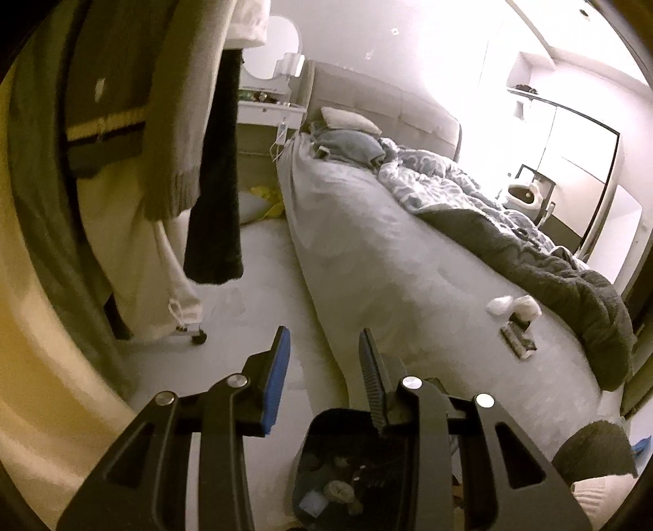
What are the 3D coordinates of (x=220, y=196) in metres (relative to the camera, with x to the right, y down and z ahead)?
(-0.193, -0.137, 0.425)

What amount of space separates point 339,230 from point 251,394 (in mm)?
682

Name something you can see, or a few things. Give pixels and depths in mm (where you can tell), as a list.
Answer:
- rumpled dark blanket (571, 278)
- tissues (514, 305): 394 mm
- white pillow (347, 119): 1306 mm
- knit sweater (180, 123): 170 mm
- bed (408, 262): 505 mm
- wheeled rack (198, 336): 664 mm

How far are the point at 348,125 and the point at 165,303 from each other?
1357 mm

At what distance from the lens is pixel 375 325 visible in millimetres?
506

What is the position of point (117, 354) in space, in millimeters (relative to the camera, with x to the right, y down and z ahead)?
(-465, 190, 394)

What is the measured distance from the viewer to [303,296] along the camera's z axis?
0.964m

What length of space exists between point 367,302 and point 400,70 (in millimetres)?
2020

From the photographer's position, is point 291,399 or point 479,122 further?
point 479,122

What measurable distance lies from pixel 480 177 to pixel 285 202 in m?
2.135

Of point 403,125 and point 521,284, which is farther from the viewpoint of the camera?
point 403,125

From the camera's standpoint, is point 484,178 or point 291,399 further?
point 484,178

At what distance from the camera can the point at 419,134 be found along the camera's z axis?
1725 millimetres

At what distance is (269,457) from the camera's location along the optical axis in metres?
0.472

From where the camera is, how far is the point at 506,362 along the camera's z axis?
0.298 meters

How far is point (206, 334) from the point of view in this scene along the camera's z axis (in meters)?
0.692

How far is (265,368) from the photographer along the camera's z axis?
84mm

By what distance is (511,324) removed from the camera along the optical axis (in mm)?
343
